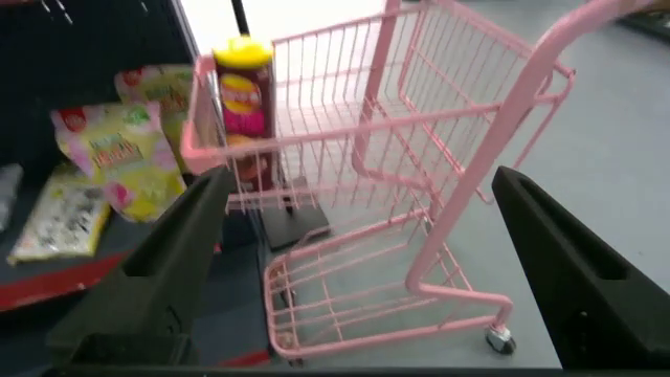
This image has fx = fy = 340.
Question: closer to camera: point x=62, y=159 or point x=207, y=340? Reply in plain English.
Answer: When point x=62, y=159 and point x=207, y=340 are compared by distance to the camera, the closer is point x=62, y=159.

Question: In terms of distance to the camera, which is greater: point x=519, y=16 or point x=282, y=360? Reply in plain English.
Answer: Between point x=282, y=360 and point x=519, y=16, the one that lies farther from the camera is point x=519, y=16.

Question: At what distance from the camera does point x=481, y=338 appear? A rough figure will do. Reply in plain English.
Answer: In camera coordinates, point x=481, y=338 has a depth of 977 millimeters.

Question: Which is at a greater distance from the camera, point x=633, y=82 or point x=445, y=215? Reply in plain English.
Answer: Between point x=633, y=82 and point x=445, y=215, the greater distance from the camera belongs to point x=633, y=82.

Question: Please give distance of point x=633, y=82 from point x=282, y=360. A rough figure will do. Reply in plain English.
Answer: Point x=633, y=82 and point x=282, y=360 sit about 2265 millimeters from each other.

